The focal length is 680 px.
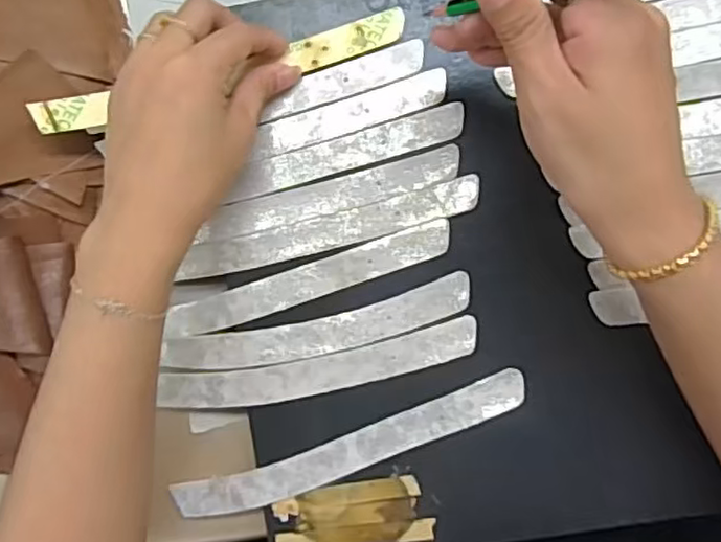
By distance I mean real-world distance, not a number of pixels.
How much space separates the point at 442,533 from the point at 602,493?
0.082m

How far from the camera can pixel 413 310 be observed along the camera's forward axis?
1.220ft

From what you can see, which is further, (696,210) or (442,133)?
(442,133)

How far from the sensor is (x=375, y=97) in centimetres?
36.4

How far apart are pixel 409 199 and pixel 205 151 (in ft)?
0.390

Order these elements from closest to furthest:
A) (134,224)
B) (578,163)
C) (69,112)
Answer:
(578,163) < (134,224) < (69,112)

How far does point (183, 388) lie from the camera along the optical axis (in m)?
0.389

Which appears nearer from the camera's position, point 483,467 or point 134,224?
point 134,224

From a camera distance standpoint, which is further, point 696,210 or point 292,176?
point 292,176

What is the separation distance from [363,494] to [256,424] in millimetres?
66

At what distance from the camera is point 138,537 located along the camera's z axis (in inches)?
13.61

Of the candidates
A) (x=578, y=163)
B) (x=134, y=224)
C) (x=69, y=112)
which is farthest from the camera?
(x=69, y=112)

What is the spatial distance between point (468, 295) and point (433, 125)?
0.302ft

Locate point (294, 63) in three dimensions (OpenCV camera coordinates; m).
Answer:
(-0.036, -0.114, 0.355)

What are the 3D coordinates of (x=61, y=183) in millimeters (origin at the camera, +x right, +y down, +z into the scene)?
(-174, -51, 378)

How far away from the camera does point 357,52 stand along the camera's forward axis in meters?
0.360

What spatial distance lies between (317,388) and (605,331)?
0.151 m

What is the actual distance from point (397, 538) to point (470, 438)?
0.063 metres

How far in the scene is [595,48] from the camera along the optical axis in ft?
0.805

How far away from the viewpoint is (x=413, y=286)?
0.371 m

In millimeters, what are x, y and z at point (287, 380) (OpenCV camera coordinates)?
(-41, 56, 375)

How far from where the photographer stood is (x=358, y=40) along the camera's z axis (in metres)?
0.359

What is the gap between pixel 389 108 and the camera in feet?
1.194
